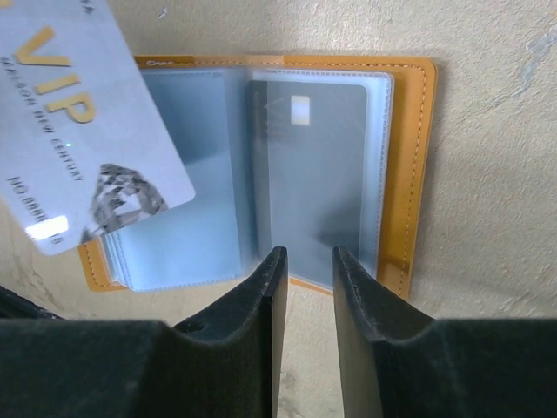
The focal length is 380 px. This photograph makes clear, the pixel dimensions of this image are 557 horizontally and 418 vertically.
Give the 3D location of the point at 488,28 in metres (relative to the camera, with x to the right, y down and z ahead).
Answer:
(0.065, -0.056, 0.112)

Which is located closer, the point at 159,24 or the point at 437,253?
the point at 437,253

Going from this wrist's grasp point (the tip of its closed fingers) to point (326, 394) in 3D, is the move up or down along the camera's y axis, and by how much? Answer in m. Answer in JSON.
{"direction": "down", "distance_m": 0.086}

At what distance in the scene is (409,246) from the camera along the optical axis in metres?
0.144

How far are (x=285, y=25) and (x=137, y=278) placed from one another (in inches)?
4.78

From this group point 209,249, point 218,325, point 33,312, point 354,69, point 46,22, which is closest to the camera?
point 218,325

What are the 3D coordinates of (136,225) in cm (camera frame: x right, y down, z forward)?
(-5.8, 0.7, 16.0)

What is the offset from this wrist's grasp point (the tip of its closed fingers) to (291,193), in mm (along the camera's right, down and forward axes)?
(-6, -24, 12)

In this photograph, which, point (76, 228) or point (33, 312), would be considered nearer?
point (76, 228)

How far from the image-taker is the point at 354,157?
0.459ft

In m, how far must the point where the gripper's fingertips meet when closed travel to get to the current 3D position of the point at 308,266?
0.022

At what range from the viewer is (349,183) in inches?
5.69

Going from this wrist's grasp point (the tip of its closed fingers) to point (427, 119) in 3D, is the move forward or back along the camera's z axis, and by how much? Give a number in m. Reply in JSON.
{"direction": "back", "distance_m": 0.023}

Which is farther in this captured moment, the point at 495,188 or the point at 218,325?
the point at 495,188

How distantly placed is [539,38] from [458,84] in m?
0.025

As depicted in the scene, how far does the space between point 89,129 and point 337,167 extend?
0.085 metres

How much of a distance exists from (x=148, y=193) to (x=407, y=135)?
9.2 cm

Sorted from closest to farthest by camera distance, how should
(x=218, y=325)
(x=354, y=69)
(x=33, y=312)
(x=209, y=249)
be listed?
(x=218, y=325)
(x=354, y=69)
(x=209, y=249)
(x=33, y=312)

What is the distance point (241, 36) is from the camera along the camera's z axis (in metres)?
0.158

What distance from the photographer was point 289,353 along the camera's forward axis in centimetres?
21.0

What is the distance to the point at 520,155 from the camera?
0.389 feet

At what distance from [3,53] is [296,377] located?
193mm

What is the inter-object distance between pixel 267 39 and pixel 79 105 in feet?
0.242

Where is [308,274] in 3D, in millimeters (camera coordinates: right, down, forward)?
(14, 30, 171)

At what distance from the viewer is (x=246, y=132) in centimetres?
16.0

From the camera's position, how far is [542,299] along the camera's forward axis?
0.426 ft

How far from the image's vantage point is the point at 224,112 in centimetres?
15.0
